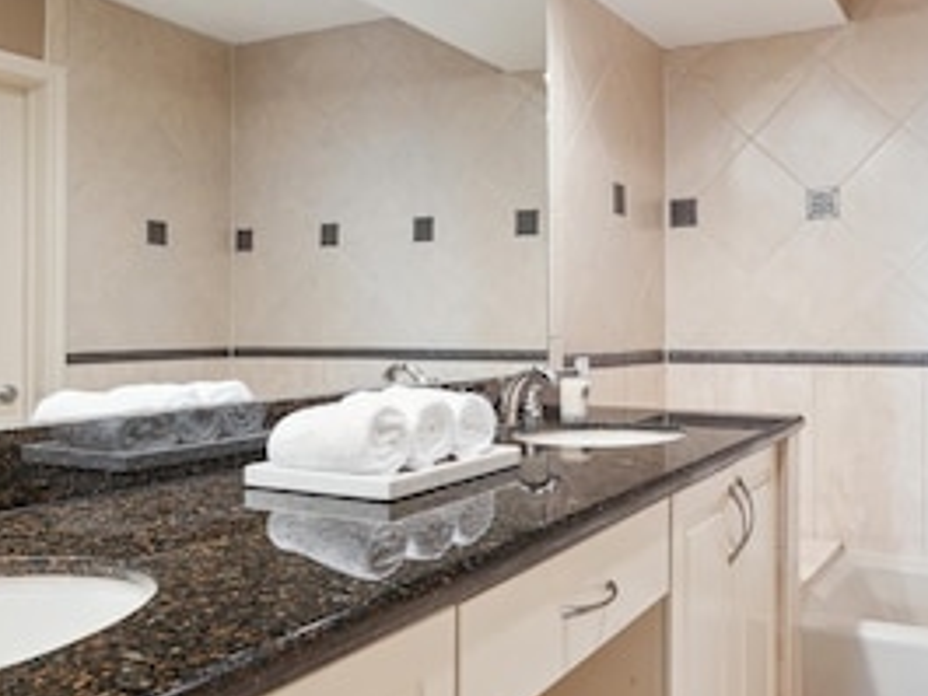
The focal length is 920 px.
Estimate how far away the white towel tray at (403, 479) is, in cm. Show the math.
Edge pixels: (243, 485), (521, 463)
Actual span ~ 38.5 cm
Span in the image = sqrt((521 - 243)**2 + (485 - 463)**2) = 279 px
Distance = focal length * actual span / span in the image = 920 * 38.5 / 279 = 127.0 cm
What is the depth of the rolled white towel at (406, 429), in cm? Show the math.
Edge pixels: (346, 405), (451, 405)
Actual span ~ 15.4 cm
Span in the image = 451 - 346 = 105 px
Distance = focal length * actual span / span in the image = 920 * 15.4 / 105 = 134.9 cm
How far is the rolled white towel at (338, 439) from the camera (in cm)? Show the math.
Edge pixels: (267, 438), (411, 437)
Actual span ~ 19.7 cm
Span in the image = sqrt((411 - 267)**2 + (438 - 437)**2) = 144 px
Distance = focal length * actual span / span in the image = 920 * 19.7 / 144 = 125.9 cm
